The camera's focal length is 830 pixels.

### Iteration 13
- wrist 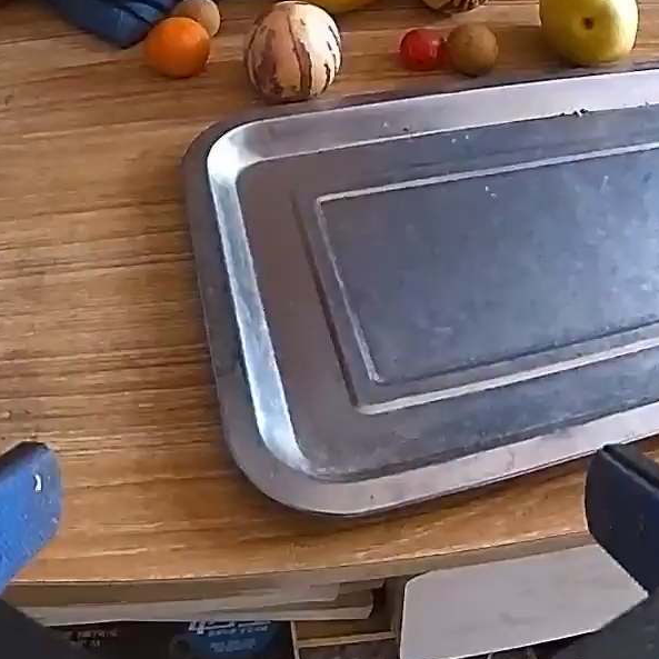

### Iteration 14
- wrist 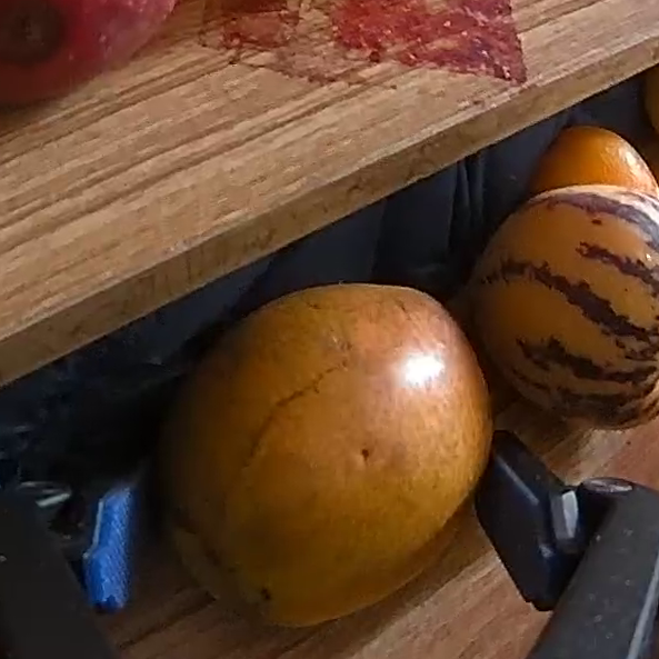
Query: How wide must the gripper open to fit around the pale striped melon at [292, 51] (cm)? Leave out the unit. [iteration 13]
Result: 5
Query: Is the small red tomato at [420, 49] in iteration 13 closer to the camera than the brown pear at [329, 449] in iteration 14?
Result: no
